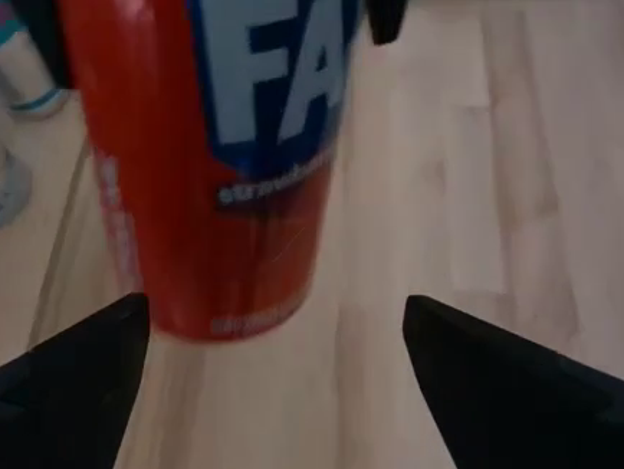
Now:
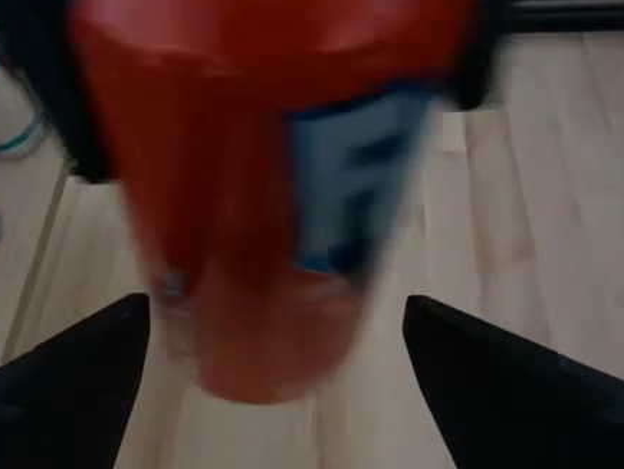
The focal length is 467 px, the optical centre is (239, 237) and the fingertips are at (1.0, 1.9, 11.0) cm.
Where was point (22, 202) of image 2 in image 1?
[49, 158]
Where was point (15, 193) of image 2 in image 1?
[42, 150]
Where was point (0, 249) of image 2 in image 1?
[32, 204]
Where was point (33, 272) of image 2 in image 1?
[64, 225]
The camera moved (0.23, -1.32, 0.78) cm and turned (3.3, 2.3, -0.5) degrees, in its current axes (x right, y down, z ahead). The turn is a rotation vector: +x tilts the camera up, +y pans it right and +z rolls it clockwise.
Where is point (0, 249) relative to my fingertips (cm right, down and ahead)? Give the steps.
Match in image 1: (32, 204)
Lens distortion: small
Corrected for the turn = (32, 204) rotated by (-3.3, -2.3, 0.5) degrees = (10, 229)
Parallax in y = 229 − 249 = -20 px
Pixels from centre = 229 − 237 = -8 px
Depth = (focal length × move down − pixels from centre × move ahead) / parallax = (467 × (-1.32) − (-8) × 0.78) / (-20) = (-616.44 − (-6.24)) / (-20) = -610.2 / (-20) = 30.5 cm
Right of the camera = (x − centre x) × depth / focal length = (0 − 239) × 30.5 / 467 = -15.6 cm
Down from the camera = (y − centre y) × depth / focal length = (249 − 237) × 30.5 / 467 = 0.8 cm
From the fingertips = (right, down, depth) − fingertips = (-15.6, 0.8, 30.5) − (1.0, 1.9, 11.0) = (-16.6, -1.1, 19.5) cm
Between the fingers? no
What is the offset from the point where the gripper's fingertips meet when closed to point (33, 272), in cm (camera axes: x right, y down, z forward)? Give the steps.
Match in image 1: (64, 225)
Lens distortion: small
Corrected for the turn = (64, 225) rotated by (-3.3, -2.3, 0.5) degrees = (42, 250)
Parallax in y = 250 − 272 = -22 px
Pixels from centre = 250 − 237 = 13 px
Depth = (focal length × move down − pixels from centre × move ahead) / parallax = (467 × (-1.32) − 13 × 0.78) / (-22) = (-616.44 − 10.14) / (-22) = -626.58 / (-22) = 28.5 cm
Right of the camera = (x − centre x) × depth / focal length = (33 − 239) × 28.5 / 467 = -12.6 cm
Down from the camera = (y − centre y) × depth / focal length = (272 − 237) × 28.5 / 467 = 2.1 cm
From the fingertips = (right, down, depth) − fingertips = (-12.6, 2.1, 28.5) − (1.0, 1.9, 11.0) = (-13.6, 0.2, 17.5) cm
Between the fingers? no
